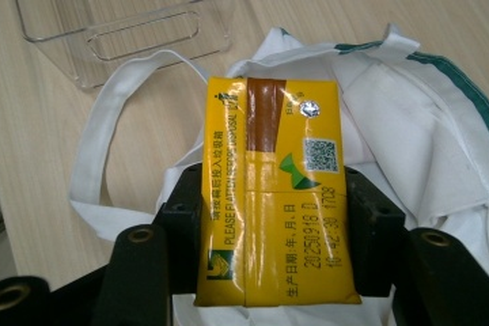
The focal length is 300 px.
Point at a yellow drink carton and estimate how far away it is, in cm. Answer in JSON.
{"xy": [272, 197], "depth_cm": 7.9}
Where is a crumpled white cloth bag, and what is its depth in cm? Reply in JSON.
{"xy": [420, 136], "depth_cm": 24.5}
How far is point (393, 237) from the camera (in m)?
0.068
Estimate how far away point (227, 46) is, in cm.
29.3
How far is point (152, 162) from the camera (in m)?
0.262
